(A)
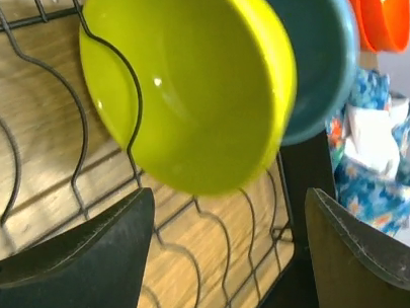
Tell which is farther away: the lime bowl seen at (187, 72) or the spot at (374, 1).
the spot at (374, 1)

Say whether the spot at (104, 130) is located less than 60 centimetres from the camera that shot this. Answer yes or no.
yes

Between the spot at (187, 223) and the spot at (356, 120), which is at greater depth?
the spot at (356, 120)

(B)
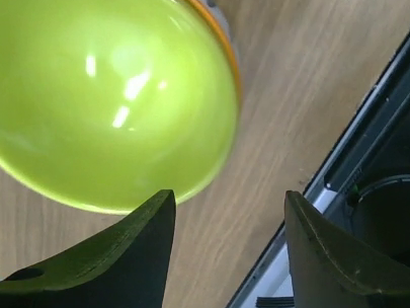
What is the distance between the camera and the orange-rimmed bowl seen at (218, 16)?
15.5 centimetres

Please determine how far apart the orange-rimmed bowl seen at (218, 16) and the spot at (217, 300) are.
27.4 centimetres

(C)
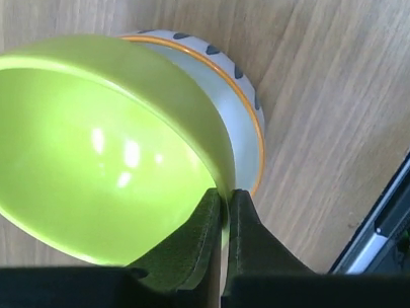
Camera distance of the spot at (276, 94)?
22.8 centimetres

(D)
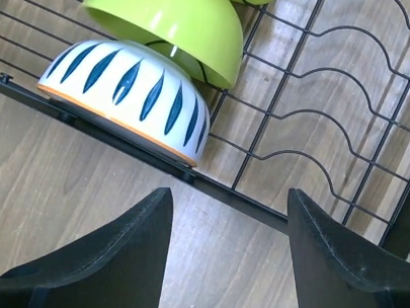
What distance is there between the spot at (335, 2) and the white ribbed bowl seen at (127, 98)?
20.4 centimetres

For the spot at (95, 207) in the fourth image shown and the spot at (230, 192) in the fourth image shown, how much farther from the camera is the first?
5.1 centimetres

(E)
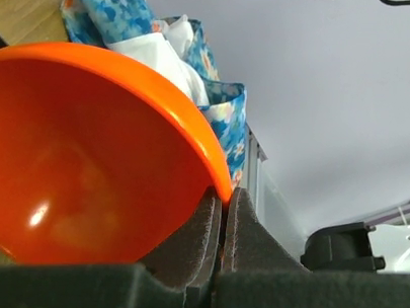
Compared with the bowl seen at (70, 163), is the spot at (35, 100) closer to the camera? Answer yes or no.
yes

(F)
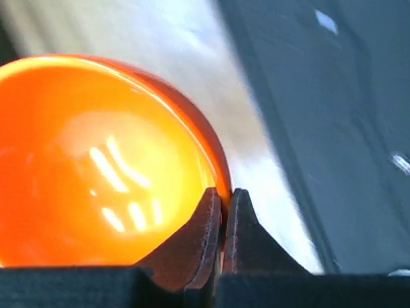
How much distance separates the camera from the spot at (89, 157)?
17.7 centimetres

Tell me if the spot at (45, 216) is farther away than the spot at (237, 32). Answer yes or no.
no

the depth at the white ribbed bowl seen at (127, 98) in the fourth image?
21.7 centimetres

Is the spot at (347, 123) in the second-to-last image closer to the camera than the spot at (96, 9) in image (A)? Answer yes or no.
no

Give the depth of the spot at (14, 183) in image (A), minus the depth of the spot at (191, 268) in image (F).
12.0 centimetres

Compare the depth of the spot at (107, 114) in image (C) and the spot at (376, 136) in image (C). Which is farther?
the spot at (376, 136) in image (C)

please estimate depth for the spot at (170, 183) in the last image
17.0 centimetres

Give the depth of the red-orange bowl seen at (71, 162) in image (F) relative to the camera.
17.8 centimetres

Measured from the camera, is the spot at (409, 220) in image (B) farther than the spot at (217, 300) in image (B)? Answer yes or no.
no

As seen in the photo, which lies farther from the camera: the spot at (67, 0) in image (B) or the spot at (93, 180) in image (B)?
the spot at (93, 180) in image (B)

